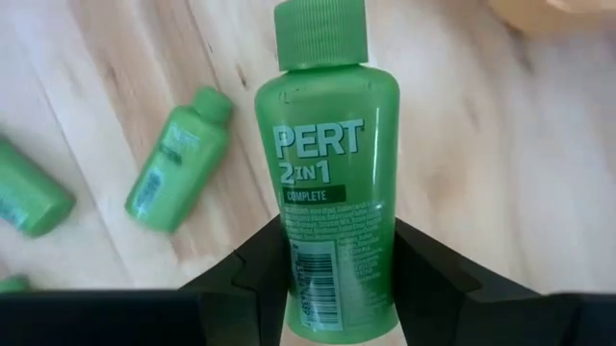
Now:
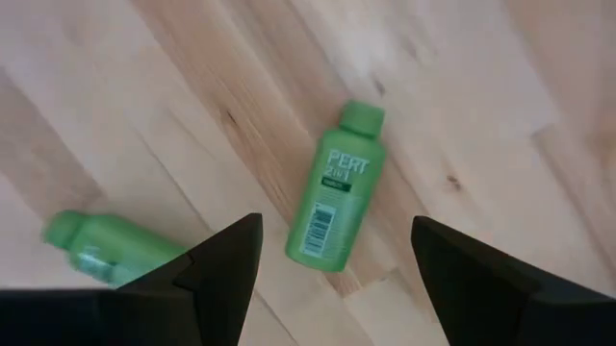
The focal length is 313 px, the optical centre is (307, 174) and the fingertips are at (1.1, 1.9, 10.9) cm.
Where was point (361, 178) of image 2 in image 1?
[193, 154]
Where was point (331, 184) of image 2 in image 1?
[166, 152]
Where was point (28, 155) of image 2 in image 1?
out of view
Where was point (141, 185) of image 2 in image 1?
[30, 117]
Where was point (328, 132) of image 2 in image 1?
[177, 107]
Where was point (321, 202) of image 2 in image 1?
[157, 166]
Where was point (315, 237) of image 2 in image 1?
[147, 196]
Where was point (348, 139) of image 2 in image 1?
[191, 118]
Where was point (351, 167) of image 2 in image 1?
[184, 141]
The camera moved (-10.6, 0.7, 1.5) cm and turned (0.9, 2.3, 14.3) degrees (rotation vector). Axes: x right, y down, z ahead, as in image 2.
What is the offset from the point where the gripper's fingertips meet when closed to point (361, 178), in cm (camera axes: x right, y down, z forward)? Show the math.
In image 1: (193, 154)
Lens distortion: small
With the camera's turn undone = (193, 154) rotated by (-0.9, -2.3, -14.3) degrees = (178, 189)
Parallax in x = 178 − 361 = -183 px
Pixels from centre = 178 − 307 = -129 px
Depth = (focal length × move right − pixels from centre × move ahead) / parallax = (313 × (-10.6) − (-129) × 1.5) / (-183) = (-3317.8 − (-193.5)) / (-183) = -3124.3 / (-183) = 17.1 cm
Right of the camera = (x − centre x) × depth / focal length = (361 − 307) × 17.1 / 313 = 3.0 cm
Down from the camera = (y − centre y) × depth / focal length = (178 − 174) × 17.1 / 313 = 0.2 cm
From the fingertips = (right, down, depth) − fingertips = (3.0, 0.2, 17.1) − (1.1, 1.9, 10.9) = (1.9, -1.7, 6.2) cm
Between the fingers? no
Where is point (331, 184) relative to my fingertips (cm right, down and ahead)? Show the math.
In image 1: (166, 152)
Lens distortion: small
With the camera's turn undone = (166, 152) rotated by (-0.9, -2.3, -14.3) degrees = (150, 194)
Parallax in x = 150 − 331 = -181 px
Pixels from centre = 150 − 307 = -157 px
Depth = (focal length × move right − pixels from centre × move ahead) / parallax = (313 × (-10.6) − (-157) × 1.5) / (-181) = (-3317.8 − (-235.5)) / (-181) = -3082.3 / (-181) = 17.0 cm
Right of the camera = (x − centre x) × depth / focal length = (331 − 307) × 17.0 / 313 = 1.3 cm
Down from the camera = (y − centre y) × depth / focal length = (184 − 174) × 17.0 / 313 = 0.5 cm
From the fingertips = (right, down, depth) − fingertips = (1.3, 0.5, 17.0) − (1.1, 1.9, 10.9) = (0.2, -1.4, 6.1) cm
Between the fingers? no
